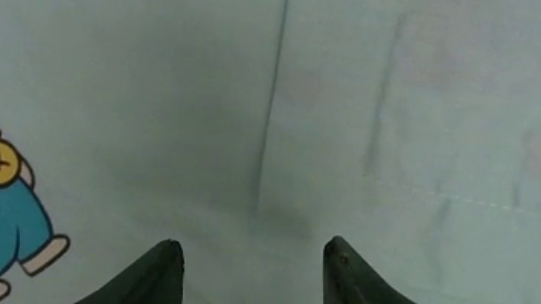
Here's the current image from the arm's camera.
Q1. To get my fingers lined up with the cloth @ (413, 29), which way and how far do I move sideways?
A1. Right by 1.7 inches.

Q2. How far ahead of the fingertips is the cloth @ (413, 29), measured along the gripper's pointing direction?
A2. 2.0 inches.

